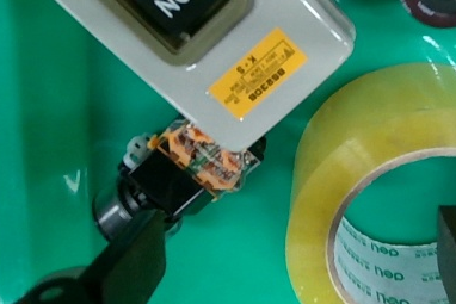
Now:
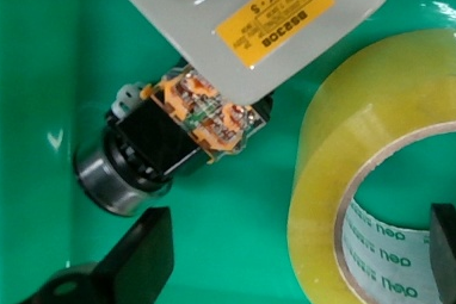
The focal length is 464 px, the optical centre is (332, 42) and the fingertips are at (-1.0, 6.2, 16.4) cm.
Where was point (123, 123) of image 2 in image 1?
[134, 172]
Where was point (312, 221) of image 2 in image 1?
[306, 246]
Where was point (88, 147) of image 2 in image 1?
[105, 195]
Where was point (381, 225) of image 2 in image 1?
[375, 244]
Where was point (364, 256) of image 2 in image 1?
[359, 274]
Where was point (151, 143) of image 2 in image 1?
[160, 188]
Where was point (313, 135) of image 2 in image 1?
[303, 168]
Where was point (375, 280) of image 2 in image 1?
[370, 295]
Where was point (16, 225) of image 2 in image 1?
[43, 268]
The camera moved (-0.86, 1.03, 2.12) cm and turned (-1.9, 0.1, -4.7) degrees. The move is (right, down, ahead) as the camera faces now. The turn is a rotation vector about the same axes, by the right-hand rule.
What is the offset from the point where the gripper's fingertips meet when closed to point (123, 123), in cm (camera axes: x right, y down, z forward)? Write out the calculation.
Same point in image 1: (134, 172)
Lens distortion: small, but the point shifts too little to triangulate reliably
Estimated depth ≈ 15.4 cm
Right of the camera = (x - centre x) · depth / focal length = (123 - 332) · 15.4 / 464 = -6.9 cm
Down from the camera = (y - centre y) · depth / focal length = (123 - 42) · 15.4 / 464 = 2.7 cm
Offset = (right, down, depth) - fingertips = (-6.9, 2.7, 15.4) - (-1.0, 6.2, 16.4) = (-5.9, -3.5, -1.0) cm
Between the fingers? no
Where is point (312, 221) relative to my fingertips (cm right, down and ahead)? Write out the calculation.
Same point in image 1: (306, 246)
Lens distortion: small
Corrected for the turn = (306, 246) rotated by (1.9, -0.1, 4.7) degrees = (290, 225)
Disparity in x = 290 - 312 = -22 px
Pixels from centre = 290 - 332 = -42 px
Depth = (focal length · move right - pixels from centre · move ahead) / disparity = (464 · (-0.86) - (-42) · 2.12) / (-22) = (-399.04 - (-89.04)) / (-22) = -310 / (-22) = 14.1 cm
Right of the camera = (x - centre x) · depth / focal length = (312 - 332) · 14.1 / 464 = -0.6 cm
Down from the camera = (y - centre y) · depth / focal length = (221 - 42) · 14.1 / 464 = 5.4 cm
Offset = (right, down, depth) - fingertips = (-0.6, 5.4, 14.1) - (-1.0, 6.2, 16.4) = (0.4, -0.8, -2.3) cm
Between the fingers? yes
